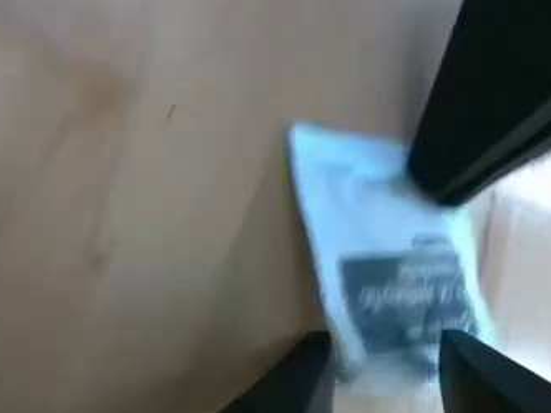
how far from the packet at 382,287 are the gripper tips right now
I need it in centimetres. Roughly 1.6cm.
